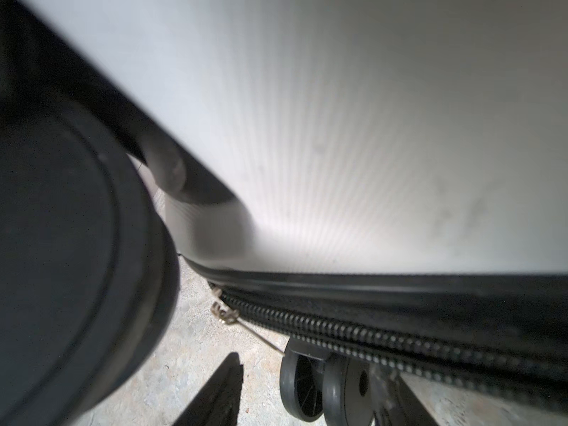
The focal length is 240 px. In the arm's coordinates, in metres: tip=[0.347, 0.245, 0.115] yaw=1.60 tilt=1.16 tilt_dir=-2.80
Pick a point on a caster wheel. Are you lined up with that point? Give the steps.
Caster wheel: at (346, 398)
Spot straight below the gripper: (345, 373)
Error right in the picture ≈ -0.003 m
Error up in the picture ≈ -0.011 m
Picture right, in the arm's axes = (cos(yaw), sin(yaw)) = (cos(1.60), sin(1.60)) = (-0.029, 1.000)
Picture up, in the arm's axes = (-sin(yaw), cos(yaw)) = (-1.000, -0.029)
Move = error right × picture right + error up × picture up = -0.003 × (-0.029, 1.000) + (-0.011) × (-1.000, -0.029) = (0.011, -0.003) m
Target = tip + move = (0.347, 0.245) + (0.011, -0.003) = (0.358, 0.242) m
Distance to move = √(0.011² + (-0.003)²) = 0.011 m
Lined up (within 0.02 m)? 0.011 < 0.02, so yes
